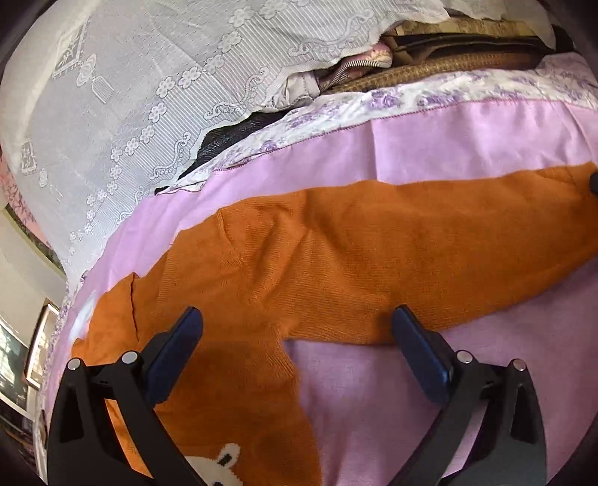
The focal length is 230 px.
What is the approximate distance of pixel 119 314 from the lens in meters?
0.206

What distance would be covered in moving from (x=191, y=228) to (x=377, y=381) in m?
0.198

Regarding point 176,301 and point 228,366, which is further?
point 176,301

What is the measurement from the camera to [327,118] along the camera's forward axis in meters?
0.246

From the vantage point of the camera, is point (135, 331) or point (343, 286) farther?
point (135, 331)

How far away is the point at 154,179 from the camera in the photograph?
50.1cm

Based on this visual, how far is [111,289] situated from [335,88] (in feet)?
1.652

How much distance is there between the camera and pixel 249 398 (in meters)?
0.102

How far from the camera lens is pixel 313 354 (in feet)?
0.369

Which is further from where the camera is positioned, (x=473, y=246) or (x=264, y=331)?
(x=264, y=331)

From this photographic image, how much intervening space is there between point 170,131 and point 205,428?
54.0 centimetres

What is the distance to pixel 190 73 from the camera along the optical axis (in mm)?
332

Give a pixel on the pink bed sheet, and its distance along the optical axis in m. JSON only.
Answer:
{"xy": [467, 149], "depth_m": 0.134}

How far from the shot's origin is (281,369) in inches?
4.28

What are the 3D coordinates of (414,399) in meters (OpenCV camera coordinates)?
(0.051, 0.067, 0.074)

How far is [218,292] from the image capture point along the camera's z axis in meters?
0.165

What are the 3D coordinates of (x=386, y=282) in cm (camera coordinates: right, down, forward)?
(4.7, 2.0, 11.5)

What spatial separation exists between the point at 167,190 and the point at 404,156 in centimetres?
45.1
